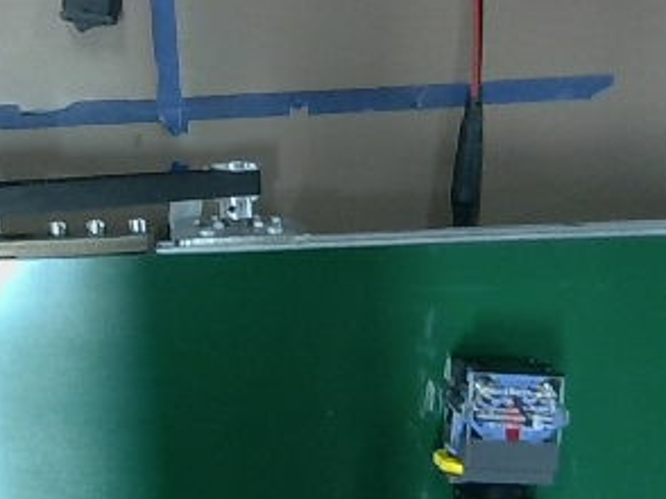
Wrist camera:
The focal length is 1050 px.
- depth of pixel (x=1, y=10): 41.2 centimetres
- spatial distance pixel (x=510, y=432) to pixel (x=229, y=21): 19.4 centimetres
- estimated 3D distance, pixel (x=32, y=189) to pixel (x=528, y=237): 17.7 centimetres
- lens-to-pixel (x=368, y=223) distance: 44.8 centimetres
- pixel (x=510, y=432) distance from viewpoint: 37.7 centimetres
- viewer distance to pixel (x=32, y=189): 36.3 centimetres
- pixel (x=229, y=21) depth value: 42.7 centimetres
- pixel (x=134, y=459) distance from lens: 37.5 centimetres
